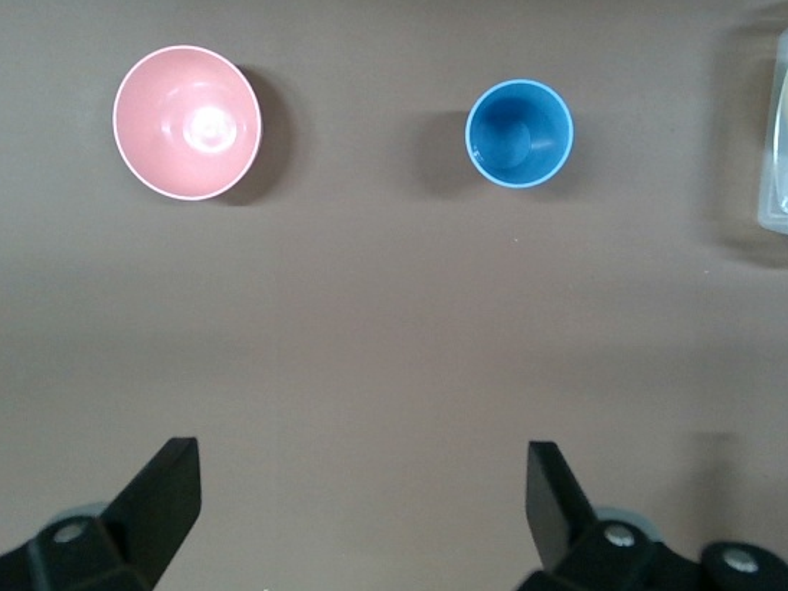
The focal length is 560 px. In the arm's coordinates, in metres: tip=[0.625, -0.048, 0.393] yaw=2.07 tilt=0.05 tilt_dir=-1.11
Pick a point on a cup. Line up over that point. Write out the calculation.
Cup: pixel (517, 134)
Where the gripper would land: (412, 265)
Error right in the image ≈ 0.101 m
Error up in the image ≈ 0.126 m
Image right, in the arm's axes = (cos(yaw), sin(yaw)) = (cos(2.07), sin(2.07)) = (-0.479, 0.878)
Image up, in the arm's axes = (-sin(yaw), cos(yaw)) = (-0.878, -0.479)
Move = error right * image right + error up * image up = 0.101 * (-0.479, 0.878) + 0.126 * (-0.878, -0.479) = (-0.159, 0.028) m
Target = tip + move = (0.625, -0.048) + (-0.159, 0.028) = (0.466, -0.020) m
Distance to move = sqrt((-0.159)^2 + 0.028^2) = 0.161 m
Lined up before the move (within 0.02 m)? 0.161 >= 0.02, so no
